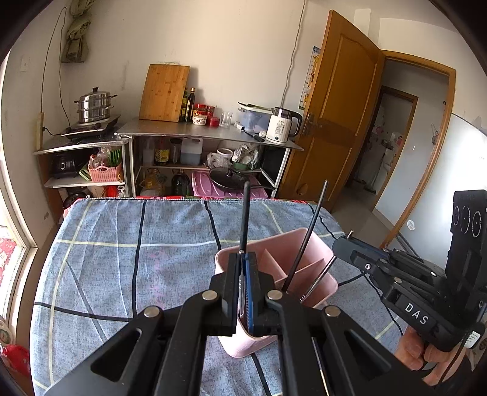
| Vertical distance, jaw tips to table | 17.6 centimetres |
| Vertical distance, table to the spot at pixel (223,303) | 20.1 centimetres |
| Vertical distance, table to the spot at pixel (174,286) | 0.0 centimetres |
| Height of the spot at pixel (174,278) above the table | 0.0 centimetres |
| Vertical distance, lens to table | 27.9 centimetres |
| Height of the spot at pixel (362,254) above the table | 19.7 centimetres |
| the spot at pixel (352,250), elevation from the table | 19.3 centimetres |
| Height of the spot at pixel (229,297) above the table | 20.2 centimetres |
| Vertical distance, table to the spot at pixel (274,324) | 20.8 centimetres |
